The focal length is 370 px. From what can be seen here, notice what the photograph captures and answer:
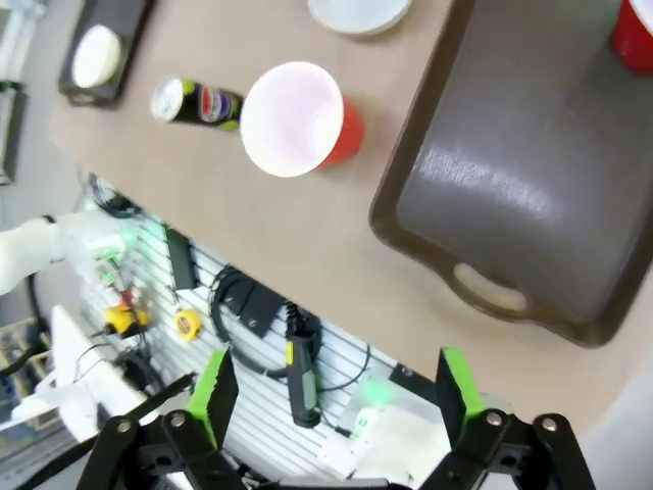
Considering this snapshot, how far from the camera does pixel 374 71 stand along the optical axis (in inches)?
14.30

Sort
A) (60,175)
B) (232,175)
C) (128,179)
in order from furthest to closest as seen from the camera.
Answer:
(60,175)
(128,179)
(232,175)

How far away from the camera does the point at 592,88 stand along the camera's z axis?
10.62 inches

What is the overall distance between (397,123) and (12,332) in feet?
11.966

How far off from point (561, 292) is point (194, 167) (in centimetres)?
48.2

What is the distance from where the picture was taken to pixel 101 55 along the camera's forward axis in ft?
1.576

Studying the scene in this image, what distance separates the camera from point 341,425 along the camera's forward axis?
0.589m

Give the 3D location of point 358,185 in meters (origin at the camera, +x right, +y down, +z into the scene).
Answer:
(0.034, -0.073, 0.394)

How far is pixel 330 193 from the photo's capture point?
1.346ft

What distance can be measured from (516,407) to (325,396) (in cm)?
36.4

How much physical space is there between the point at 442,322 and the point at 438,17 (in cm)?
32.7

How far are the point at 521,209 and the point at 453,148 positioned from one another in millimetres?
91

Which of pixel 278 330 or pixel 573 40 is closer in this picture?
pixel 573 40

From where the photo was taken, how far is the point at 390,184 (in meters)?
0.359

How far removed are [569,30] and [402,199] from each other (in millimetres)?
262

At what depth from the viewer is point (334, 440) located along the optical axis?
599 mm

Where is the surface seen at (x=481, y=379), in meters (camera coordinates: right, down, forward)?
(0.172, 0.141, 0.372)

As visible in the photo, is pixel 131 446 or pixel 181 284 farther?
pixel 181 284

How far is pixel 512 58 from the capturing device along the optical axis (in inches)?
11.80

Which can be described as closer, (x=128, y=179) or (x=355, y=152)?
(x=355, y=152)

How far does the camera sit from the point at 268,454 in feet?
2.359

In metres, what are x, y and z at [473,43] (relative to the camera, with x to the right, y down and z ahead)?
(0.149, -0.212, 0.313)

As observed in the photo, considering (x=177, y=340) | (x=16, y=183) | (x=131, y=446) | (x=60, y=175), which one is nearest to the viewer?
(x=131, y=446)
